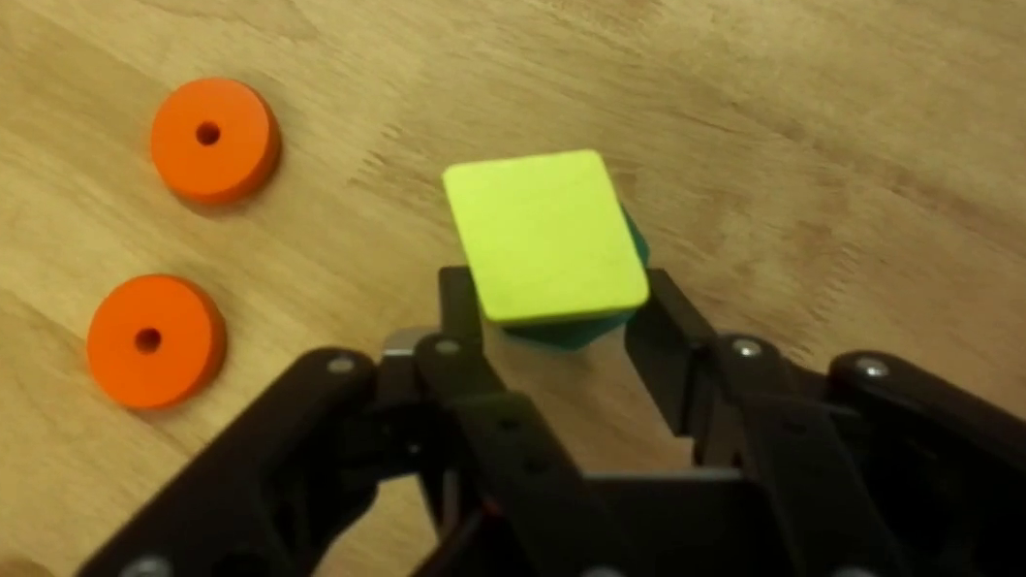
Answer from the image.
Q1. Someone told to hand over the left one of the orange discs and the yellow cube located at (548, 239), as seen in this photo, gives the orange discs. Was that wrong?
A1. No.

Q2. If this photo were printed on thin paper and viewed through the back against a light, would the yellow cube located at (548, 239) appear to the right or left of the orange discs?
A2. Left.

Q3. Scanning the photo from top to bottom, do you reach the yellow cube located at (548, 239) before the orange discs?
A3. No.

